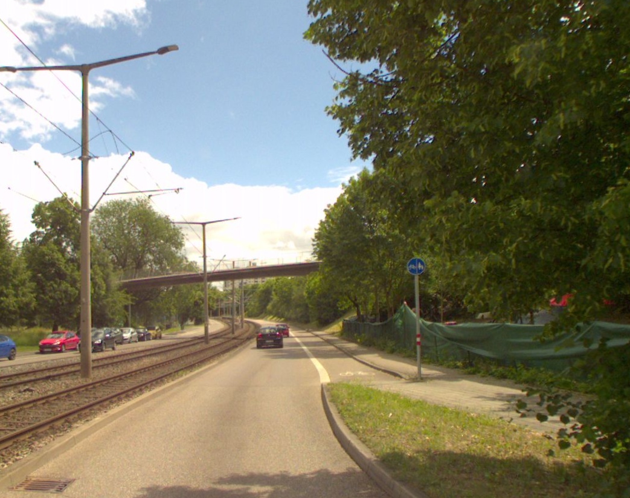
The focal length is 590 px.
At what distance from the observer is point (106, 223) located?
7600cm

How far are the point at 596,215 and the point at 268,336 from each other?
34.0 meters

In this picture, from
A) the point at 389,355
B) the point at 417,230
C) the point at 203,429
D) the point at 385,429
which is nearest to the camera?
the point at 417,230

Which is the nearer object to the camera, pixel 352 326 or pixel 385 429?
pixel 385 429

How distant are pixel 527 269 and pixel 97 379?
606 inches

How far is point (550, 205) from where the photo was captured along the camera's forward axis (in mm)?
4134

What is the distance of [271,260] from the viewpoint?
222 feet

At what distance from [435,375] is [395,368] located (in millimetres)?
2105

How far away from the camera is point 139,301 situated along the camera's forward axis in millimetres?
73892

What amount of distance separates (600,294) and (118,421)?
21.7 ft

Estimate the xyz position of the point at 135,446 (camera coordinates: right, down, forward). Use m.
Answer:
(-2.23, 2.41, 6.76)

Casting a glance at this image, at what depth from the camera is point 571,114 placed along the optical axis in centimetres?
423

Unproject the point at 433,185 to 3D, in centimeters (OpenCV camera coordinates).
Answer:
(81, -45, 482)

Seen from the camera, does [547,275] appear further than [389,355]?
No

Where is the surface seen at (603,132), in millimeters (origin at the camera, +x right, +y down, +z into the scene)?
(2000, -805, 5094)

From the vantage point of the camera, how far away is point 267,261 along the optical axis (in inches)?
2674

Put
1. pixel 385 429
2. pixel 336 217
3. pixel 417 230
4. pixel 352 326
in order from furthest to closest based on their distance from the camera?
pixel 352 326 → pixel 336 217 → pixel 385 429 → pixel 417 230

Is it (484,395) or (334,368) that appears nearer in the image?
(484,395)

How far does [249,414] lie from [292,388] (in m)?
4.27

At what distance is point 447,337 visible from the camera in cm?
1854

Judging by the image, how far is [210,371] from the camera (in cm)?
1909

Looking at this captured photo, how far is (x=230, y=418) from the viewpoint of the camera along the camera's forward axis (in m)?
9.21

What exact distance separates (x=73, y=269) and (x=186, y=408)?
3951 cm
